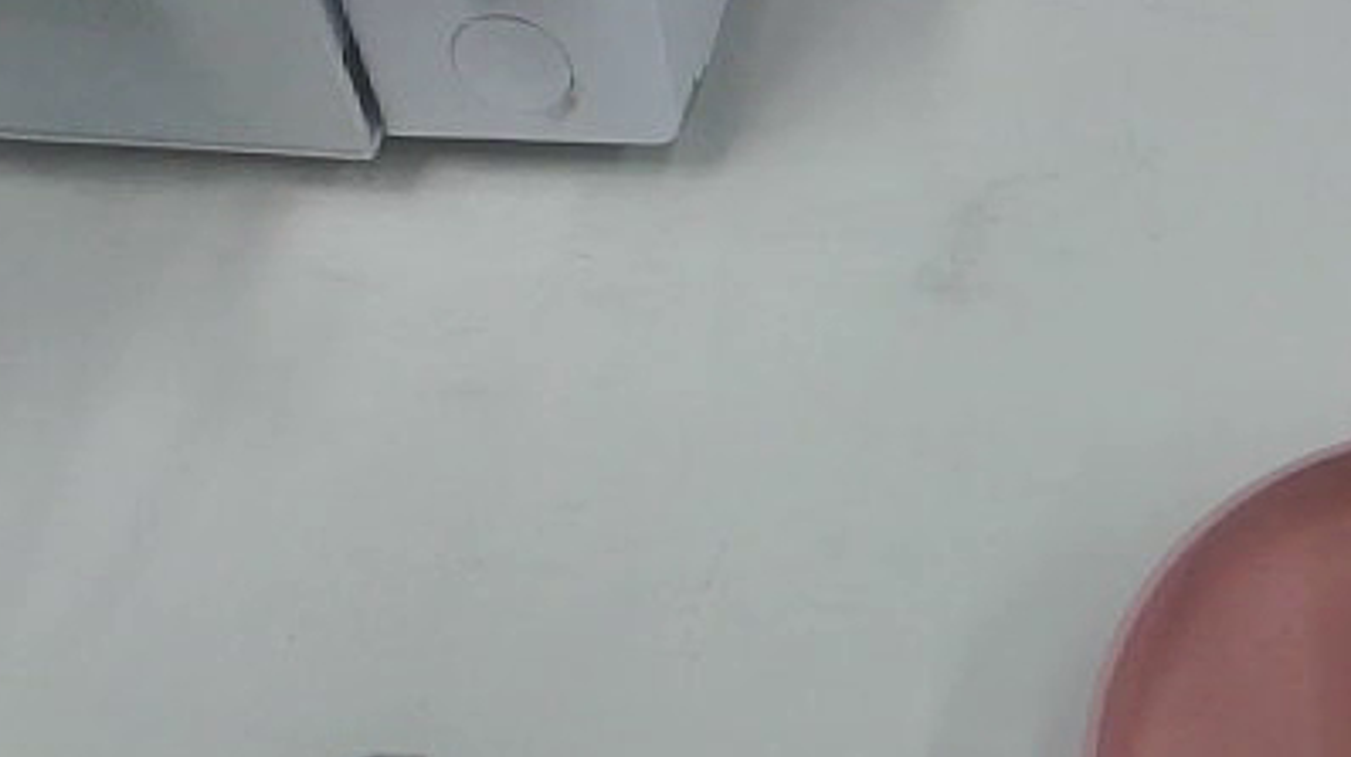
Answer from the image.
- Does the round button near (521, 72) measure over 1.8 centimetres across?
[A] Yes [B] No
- A
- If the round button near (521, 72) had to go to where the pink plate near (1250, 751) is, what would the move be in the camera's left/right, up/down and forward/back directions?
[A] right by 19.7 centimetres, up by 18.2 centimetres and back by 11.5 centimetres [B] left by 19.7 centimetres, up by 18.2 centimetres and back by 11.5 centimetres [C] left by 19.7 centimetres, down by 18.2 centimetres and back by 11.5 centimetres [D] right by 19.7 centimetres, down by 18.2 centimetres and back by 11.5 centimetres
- D
